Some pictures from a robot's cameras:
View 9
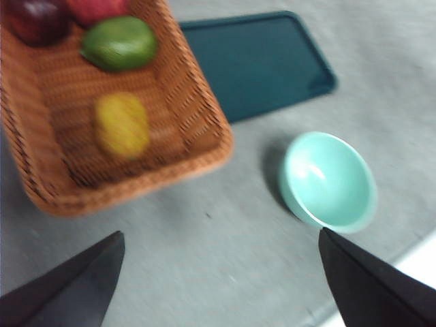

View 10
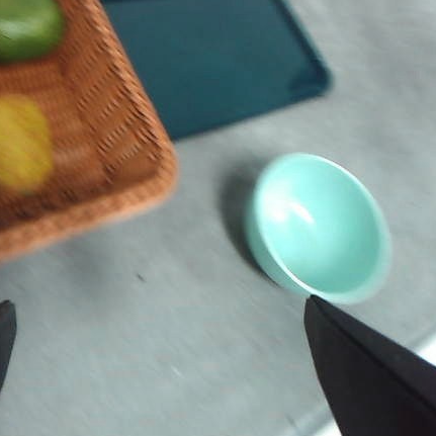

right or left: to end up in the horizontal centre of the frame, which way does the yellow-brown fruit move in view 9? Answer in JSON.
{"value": "right"}
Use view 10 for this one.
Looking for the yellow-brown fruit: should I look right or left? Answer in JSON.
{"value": "left"}
